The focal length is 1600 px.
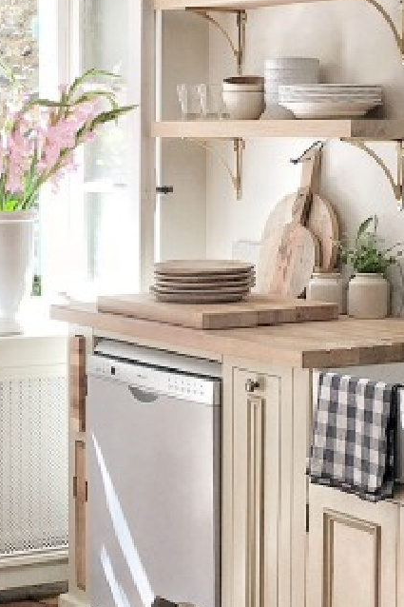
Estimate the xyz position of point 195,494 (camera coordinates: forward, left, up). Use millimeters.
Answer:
(4412, 18, -522)

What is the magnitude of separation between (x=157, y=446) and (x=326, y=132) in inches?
40.1

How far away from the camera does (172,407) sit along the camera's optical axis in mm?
4488

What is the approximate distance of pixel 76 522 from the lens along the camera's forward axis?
5061 mm

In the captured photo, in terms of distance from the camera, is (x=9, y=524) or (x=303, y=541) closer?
(x=303, y=541)

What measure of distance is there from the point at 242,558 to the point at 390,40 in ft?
5.14

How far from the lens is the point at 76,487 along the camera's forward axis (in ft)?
16.6

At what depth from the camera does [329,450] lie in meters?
3.86

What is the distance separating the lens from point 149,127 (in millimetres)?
5405

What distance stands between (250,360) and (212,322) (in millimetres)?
280

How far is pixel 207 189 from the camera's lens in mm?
5620

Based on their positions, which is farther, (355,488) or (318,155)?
(318,155)

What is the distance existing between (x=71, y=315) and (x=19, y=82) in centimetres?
123

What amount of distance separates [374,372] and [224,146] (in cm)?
156

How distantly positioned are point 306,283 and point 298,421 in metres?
0.96

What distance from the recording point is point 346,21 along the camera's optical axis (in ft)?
15.9

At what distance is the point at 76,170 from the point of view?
575 centimetres

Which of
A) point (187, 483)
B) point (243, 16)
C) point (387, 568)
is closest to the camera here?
point (387, 568)

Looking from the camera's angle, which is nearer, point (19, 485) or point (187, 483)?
point (187, 483)

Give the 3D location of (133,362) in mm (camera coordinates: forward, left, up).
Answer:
(4693, 200, -173)

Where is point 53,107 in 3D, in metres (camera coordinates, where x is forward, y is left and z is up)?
(5.41, 0.50, 0.66)

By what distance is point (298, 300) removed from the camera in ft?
15.7

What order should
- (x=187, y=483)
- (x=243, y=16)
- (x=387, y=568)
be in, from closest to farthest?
(x=387, y=568), (x=187, y=483), (x=243, y=16)
